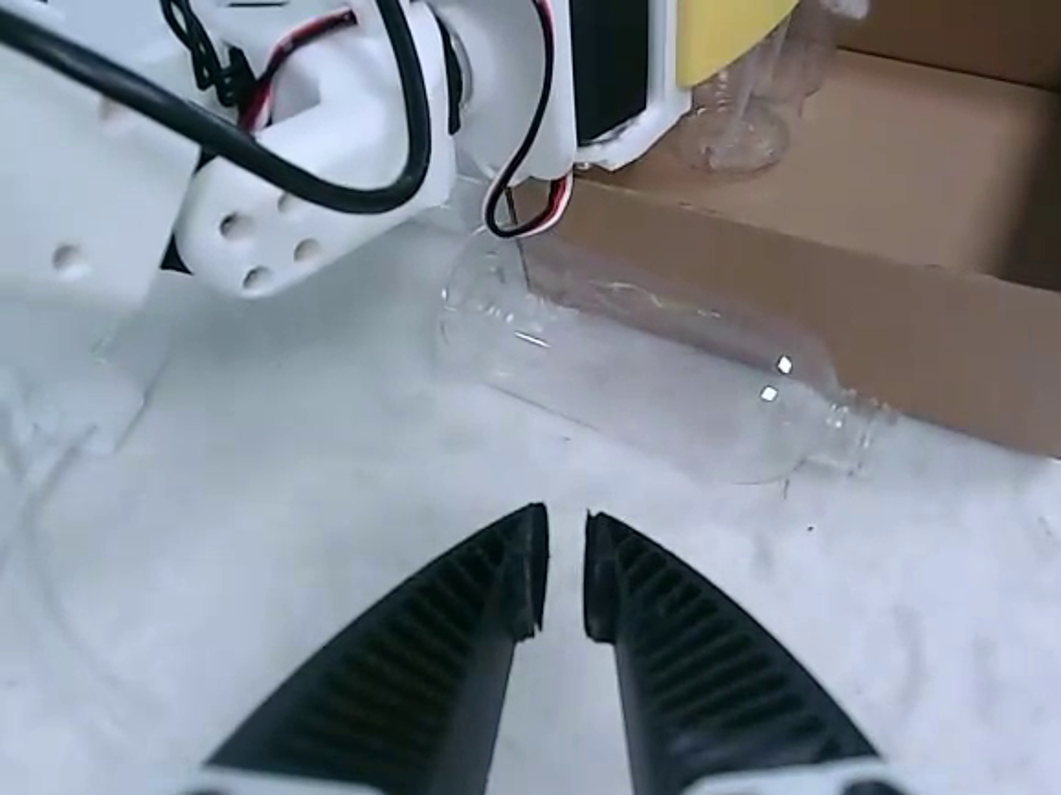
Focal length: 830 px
Relative to the camera, the bottle located at (727, 395) sits at a depth of 9 in.
At its longest, the bottle located at (727, 395) measures roughly 5 in.
